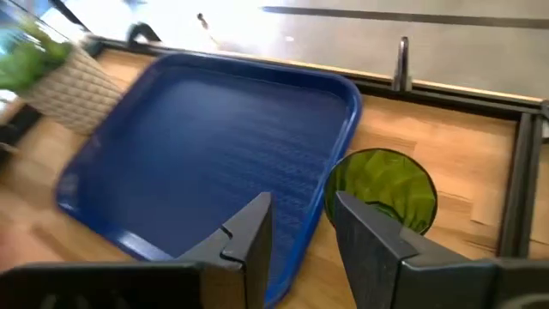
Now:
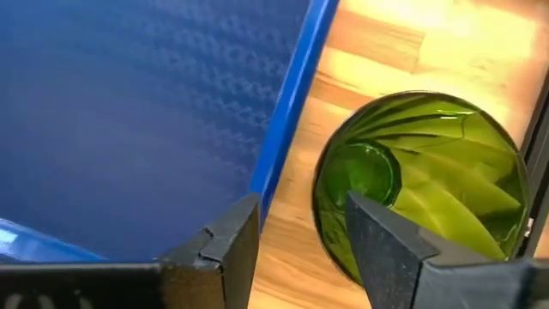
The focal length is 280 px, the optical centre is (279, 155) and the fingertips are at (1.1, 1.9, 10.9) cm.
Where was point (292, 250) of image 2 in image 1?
[327, 282]
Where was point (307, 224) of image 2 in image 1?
[337, 262]
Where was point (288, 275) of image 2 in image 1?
[322, 303]
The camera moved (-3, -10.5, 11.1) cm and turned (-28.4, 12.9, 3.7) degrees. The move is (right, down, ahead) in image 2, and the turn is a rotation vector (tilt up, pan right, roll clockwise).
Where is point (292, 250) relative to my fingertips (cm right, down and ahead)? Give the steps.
Match in image 1: (327, 282)
Lens distortion: small
Corrected for the turn = (327, 282) rotated by (28.4, -12.9, -3.7) degrees = (264, 133)
Shift in y = 133 − 250 = -117 px
Pixels from centre = 133 − 155 = -22 px
Depth = (focal length × move down − pixels from centre × move ahead) / shift = (280 × (-10.5) − (-22) × 11.1) / (-117) = (-2940 − (-244.2)) / (-117) = -2695.8 / (-117) = 23.0 cm
Right of the camera = (x − centre x) × depth / focal length = (292 − 279) × 23.0 / 280 = 1.1 cm
Down from the camera = (y − centre y) × depth / focal length = (250 − 155) × 23.0 / 280 = 7.8 cm
Offset = (right, down, depth) − fingertips = (1.1, 7.8, 23.0) − (1.1, 1.9, 10.9) = (0.0, 5.9, 12.1) cm
Between the fingers? no
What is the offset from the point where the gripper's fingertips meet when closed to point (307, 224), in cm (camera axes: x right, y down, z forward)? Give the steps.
Match in image 1: (337, 262)
Lens distortion: small
Corrected for the turn = (337, 262) rotated by (28.4, -12.9, -3.7) degrees = (272, 115)
Shift in y = 115 − 224 = -109 px
Pixels from centre = 115 − 155 = -40 px
Depth = (focal length × move down − pixels from centre × move ahead) / shift = (280 × (-10.5) − (-40) × 11.1) / (-109) = (-2940 − (-444)) / (-109) = -2496 / (-109) = 22.9 cm
Right of the camera = (x − centre x) × depth / focal length = (307 − 279) × 22.9 / 280 = 2.3 cm
Down from the camera = (y − centre y) × depth / focal length = (224 − 155) × 22.9 / 280 = 5.6 cm
Offset = (right, down, depth) − fingertips = (2.3, 5.6, 22.9) − (1.1, 1.9, 10.9) = (1.2, 3.7, 12.0) cm
Between the fingers? no
